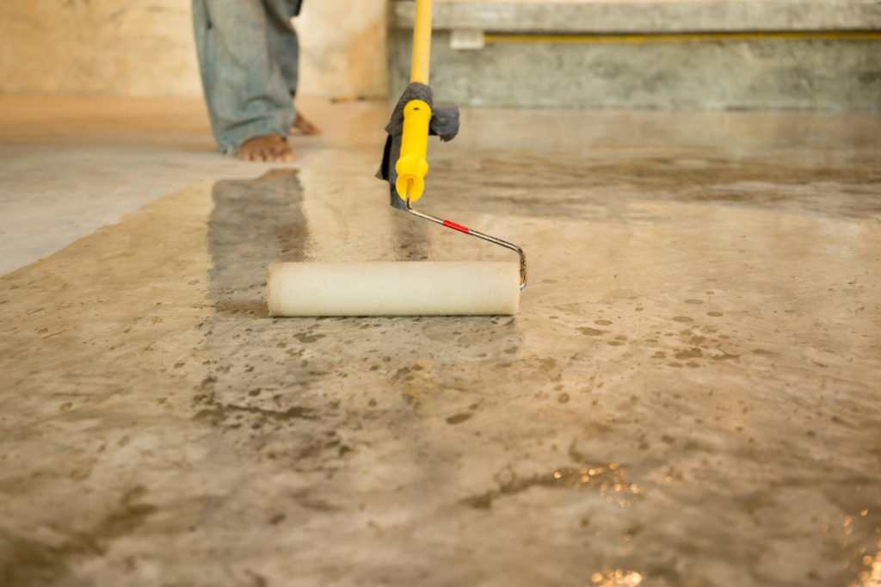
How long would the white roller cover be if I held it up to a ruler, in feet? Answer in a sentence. Along its longest axis, the white roller cover measures 0.8 ft.
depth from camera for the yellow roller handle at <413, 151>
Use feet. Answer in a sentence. From where the picture was taken, the yellow roller handle at <413, 151> is about 4.1 ft away.
